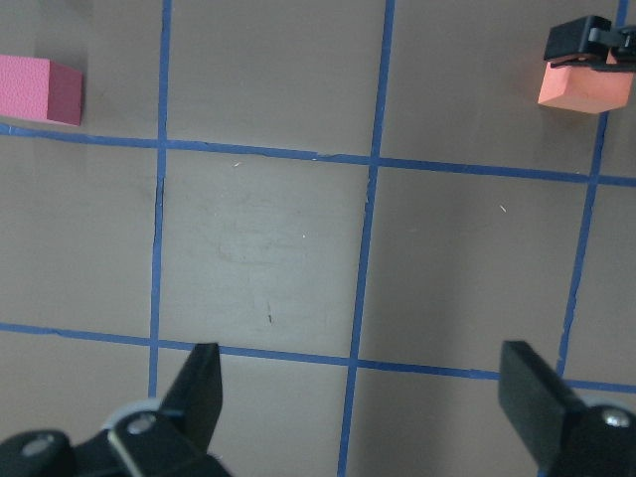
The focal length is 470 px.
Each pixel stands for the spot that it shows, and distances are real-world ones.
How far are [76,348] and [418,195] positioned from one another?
45.0 cm

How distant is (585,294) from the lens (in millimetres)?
526

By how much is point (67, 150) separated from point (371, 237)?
14.21 inches

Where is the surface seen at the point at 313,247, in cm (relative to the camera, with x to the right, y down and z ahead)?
(-1.5, 1.3, 53.3)

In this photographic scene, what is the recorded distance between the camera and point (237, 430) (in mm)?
571

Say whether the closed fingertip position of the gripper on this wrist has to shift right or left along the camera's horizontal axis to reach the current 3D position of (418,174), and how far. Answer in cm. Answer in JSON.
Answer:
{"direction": "right", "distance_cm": 9.1}

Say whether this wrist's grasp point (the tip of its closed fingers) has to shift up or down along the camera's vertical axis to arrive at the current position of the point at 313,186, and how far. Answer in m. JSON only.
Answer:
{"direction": "up", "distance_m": 0.096}

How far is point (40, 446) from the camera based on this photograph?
91 mm

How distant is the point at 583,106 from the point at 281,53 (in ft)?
1.047

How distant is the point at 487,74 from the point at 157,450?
1.651ft

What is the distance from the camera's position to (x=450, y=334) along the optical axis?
1.772ft

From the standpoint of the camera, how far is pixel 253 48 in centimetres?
50.4

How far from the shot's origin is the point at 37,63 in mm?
460

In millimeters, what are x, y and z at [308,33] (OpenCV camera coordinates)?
(-19, -219, 499)

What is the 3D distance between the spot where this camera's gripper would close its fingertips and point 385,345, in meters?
0.401

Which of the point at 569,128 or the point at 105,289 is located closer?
the point at 569,128

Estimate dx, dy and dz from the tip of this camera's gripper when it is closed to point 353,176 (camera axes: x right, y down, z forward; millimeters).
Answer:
(19, -106, 360)

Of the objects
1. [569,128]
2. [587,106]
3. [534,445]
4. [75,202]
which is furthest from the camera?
[75,202]

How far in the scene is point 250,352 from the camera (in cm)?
55.6

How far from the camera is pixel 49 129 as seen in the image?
528 mm

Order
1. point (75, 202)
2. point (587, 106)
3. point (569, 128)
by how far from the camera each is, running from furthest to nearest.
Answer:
point (75, 202) > point (569, 128) > point (587, 106)

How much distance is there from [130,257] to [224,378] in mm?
181

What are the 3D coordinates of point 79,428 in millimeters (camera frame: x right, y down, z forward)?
(-309, 241, 581)

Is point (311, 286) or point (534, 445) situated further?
point (311, 286)

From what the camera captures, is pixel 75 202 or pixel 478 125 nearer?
pixel 478 125

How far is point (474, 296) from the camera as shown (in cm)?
53.2

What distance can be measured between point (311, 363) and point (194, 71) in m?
0.359
